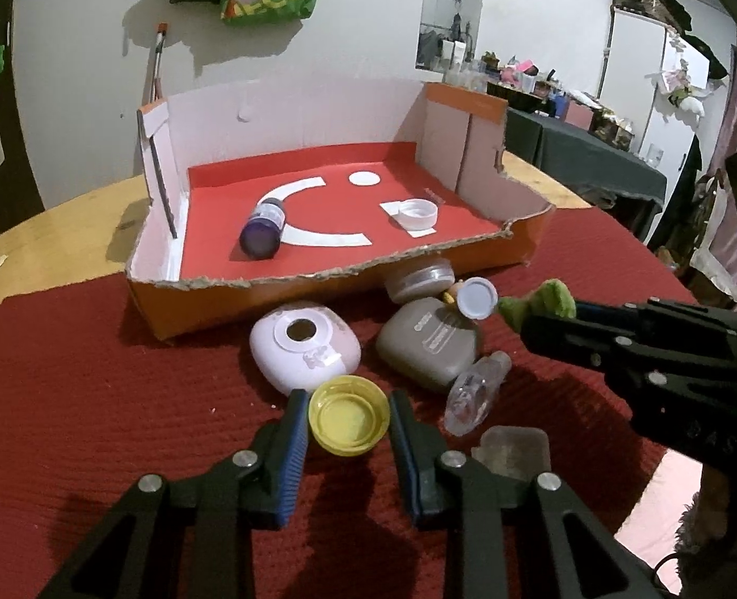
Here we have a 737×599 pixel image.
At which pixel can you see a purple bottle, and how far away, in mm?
(264, 227), 194 mm

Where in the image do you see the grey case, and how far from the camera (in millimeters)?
[429,343], 152 millimeters

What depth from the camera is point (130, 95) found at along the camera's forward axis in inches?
31.64

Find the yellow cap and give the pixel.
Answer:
(349, 421)

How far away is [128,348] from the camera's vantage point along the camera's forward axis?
0.494ft

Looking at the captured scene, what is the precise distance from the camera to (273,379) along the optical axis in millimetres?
132

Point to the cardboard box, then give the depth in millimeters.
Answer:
(531, 229), 201 millimeters

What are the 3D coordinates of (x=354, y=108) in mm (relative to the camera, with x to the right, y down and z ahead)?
(-12, -206, 304)

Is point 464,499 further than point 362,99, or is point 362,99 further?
point 362,99

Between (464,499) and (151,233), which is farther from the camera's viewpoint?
(151,233)

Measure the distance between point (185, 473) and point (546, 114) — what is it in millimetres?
1606

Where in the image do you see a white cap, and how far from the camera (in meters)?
(418, 213), 0.268 meters

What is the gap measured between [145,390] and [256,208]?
14.0 cm

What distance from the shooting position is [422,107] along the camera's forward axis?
32.3cm

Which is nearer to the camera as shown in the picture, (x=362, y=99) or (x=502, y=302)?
(x=502, y=302)

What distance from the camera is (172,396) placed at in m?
0.135

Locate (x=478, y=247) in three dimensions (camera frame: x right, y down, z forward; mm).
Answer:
(65, -31, 180)

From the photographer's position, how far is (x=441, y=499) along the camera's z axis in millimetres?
67

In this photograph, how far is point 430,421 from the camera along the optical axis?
5.59 inches

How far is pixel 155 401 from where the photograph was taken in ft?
0.430

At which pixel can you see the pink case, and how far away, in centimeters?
(304, 347), 13.6 centimeters

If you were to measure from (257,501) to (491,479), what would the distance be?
5.8 centimetres

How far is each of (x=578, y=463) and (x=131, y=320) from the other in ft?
0.900
